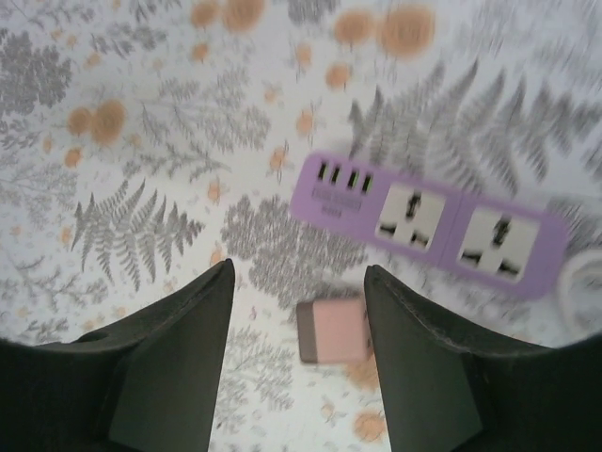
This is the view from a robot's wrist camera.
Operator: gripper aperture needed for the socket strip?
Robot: Probably around 45 mm.
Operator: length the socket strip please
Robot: I'd guess 158 mm.
